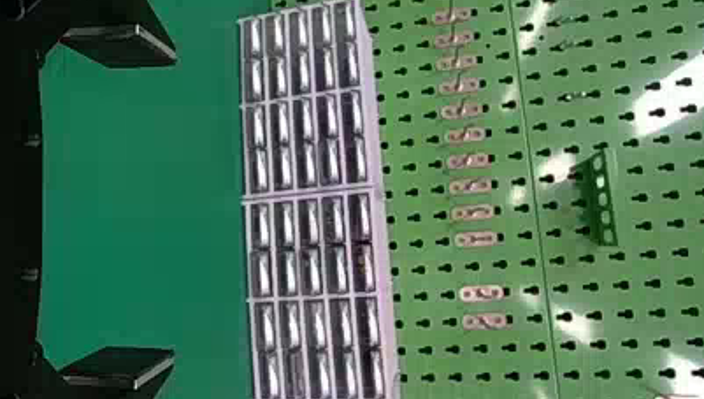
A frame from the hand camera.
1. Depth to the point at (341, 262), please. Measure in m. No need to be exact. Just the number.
0.60
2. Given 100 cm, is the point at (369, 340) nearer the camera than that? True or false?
True
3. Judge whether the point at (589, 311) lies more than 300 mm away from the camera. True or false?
True
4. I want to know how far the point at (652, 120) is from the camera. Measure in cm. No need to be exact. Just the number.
67
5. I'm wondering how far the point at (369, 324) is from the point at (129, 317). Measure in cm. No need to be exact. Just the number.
32
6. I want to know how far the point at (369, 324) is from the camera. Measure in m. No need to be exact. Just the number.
0.57
